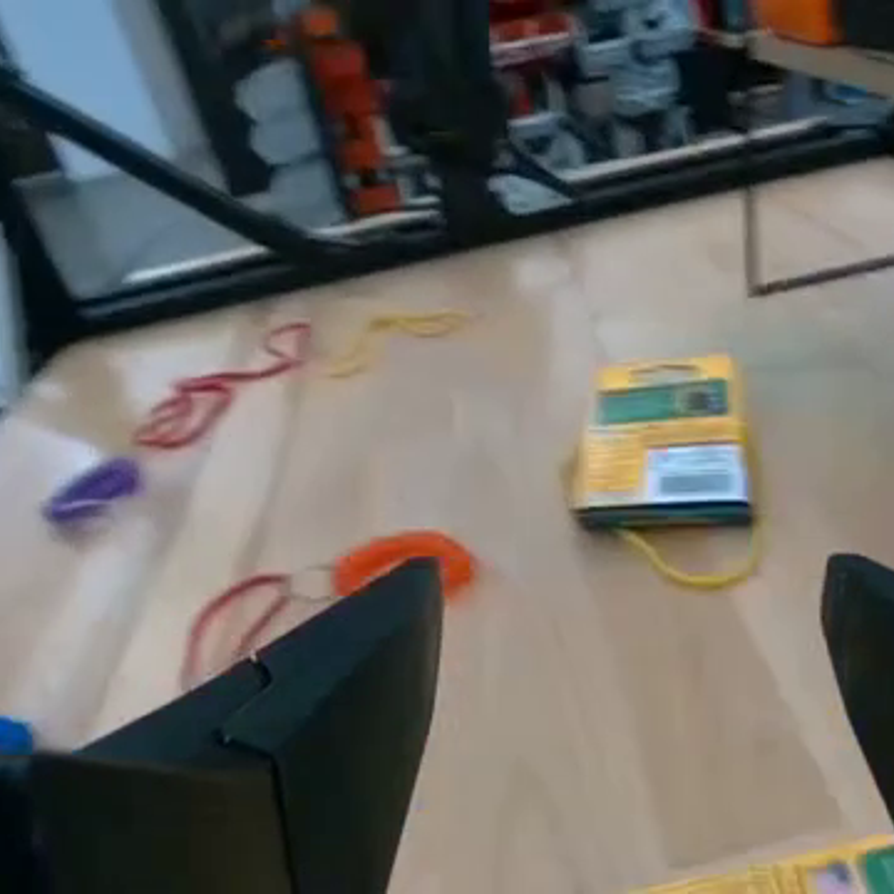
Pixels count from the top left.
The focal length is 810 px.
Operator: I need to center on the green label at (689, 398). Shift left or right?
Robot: right
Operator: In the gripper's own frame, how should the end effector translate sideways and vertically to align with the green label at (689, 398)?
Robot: right by 5.3 cm, down by 5.4 cm
